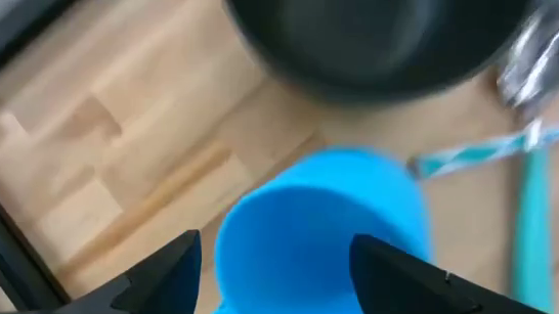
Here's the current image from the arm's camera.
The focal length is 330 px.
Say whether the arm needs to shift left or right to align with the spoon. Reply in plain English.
The spoon? right.
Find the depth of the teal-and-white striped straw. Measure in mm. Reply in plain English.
The camera is 206 mm from the teal-and-white striped straw.
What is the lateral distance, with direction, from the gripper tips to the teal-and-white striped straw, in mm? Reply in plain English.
From here, 110 mm right.
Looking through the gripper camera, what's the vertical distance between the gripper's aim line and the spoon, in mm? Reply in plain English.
Roughly 57 mm up.
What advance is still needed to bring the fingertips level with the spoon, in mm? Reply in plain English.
Approx. 117 mm.
